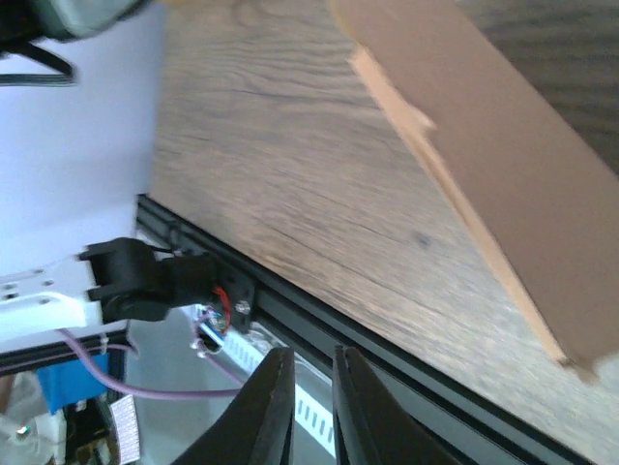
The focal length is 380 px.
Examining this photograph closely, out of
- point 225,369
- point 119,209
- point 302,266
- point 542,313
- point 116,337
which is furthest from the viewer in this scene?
point 116,337

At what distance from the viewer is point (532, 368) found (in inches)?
9.07

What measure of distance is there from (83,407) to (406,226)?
1.22m

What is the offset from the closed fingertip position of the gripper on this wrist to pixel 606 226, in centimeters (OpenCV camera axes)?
(9.8, -3.6, 2.9)

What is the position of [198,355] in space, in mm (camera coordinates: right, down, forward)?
(-148, 166, 511)

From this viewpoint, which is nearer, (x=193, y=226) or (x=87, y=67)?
(x=193, y=226)

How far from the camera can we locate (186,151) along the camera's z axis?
0.55 metres

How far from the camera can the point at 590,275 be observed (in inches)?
4.67

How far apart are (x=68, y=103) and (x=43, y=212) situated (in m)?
0.18

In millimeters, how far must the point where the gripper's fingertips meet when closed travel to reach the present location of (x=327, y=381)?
281

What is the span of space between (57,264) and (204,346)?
21.9 centimetres

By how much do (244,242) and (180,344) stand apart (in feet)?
0.80

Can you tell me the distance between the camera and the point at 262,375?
7.6 centimetres

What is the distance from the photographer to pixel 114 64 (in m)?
0.62

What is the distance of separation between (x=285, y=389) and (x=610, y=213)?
0.12 metres

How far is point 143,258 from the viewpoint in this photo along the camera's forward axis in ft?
1.35

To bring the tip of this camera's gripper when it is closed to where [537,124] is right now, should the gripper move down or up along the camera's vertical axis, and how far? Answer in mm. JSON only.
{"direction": "up", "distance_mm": 75}

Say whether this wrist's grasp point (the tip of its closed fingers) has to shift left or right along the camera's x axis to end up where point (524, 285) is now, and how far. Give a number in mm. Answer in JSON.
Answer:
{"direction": "right", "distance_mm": 67}

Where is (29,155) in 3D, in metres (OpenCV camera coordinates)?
(-0.432, -0.119, 0.580)

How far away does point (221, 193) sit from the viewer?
1.593 ft

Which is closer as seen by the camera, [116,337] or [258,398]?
[258,398]

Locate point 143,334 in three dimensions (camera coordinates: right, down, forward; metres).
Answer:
(-0.305, 0.190, 0.699)

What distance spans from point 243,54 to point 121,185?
380mm

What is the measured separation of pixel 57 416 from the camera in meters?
1.13

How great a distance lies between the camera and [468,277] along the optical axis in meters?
0.26

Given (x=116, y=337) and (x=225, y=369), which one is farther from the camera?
(x=116, y=337)

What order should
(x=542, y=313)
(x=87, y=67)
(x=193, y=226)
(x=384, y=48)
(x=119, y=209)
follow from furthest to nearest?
(x=119, y=209) > (x=87, y=67) > (x=193, y=226) > (x=384, y=48) > (x=542, y=313)
